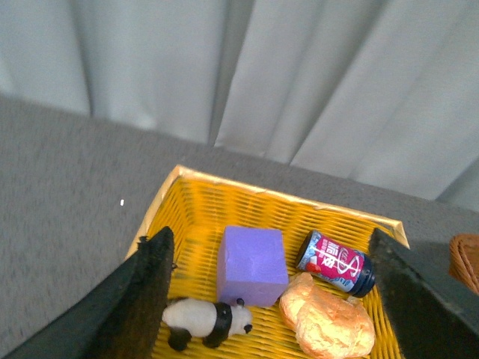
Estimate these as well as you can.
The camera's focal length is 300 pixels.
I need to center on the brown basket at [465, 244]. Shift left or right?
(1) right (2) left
1
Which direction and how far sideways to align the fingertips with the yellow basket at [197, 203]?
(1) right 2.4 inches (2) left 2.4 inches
2
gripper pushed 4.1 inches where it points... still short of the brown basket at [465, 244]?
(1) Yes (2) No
1
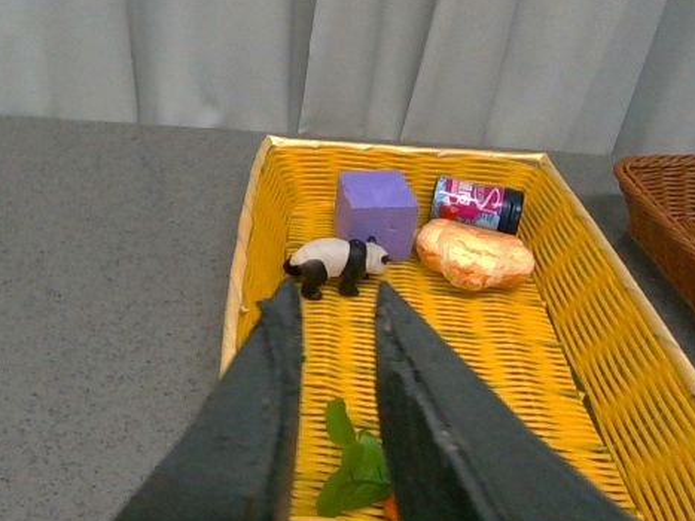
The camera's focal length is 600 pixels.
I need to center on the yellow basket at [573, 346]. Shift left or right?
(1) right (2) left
1
